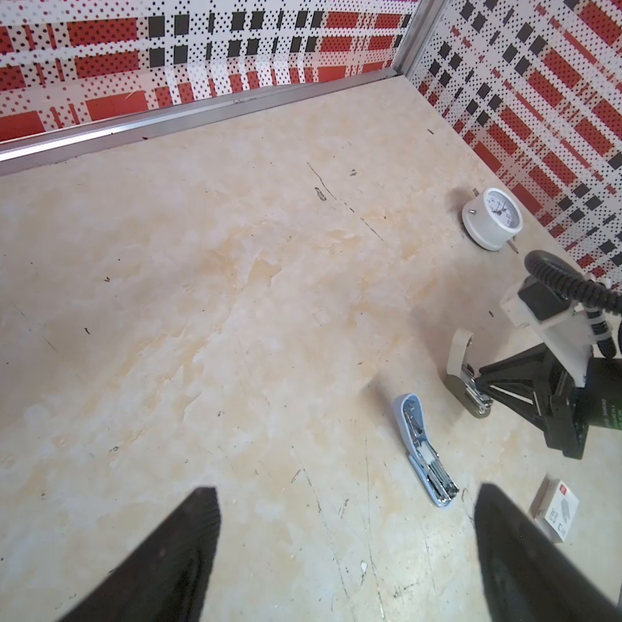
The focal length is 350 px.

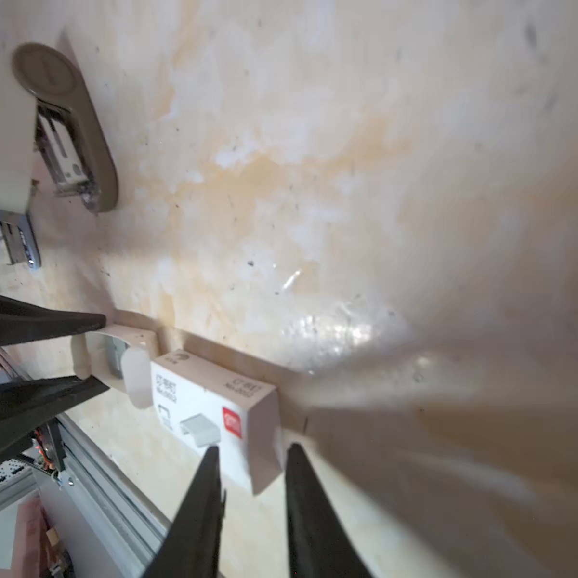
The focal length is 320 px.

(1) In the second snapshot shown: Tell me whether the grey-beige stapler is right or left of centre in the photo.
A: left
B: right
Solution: A
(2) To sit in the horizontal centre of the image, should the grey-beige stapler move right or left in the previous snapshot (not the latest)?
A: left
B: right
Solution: A
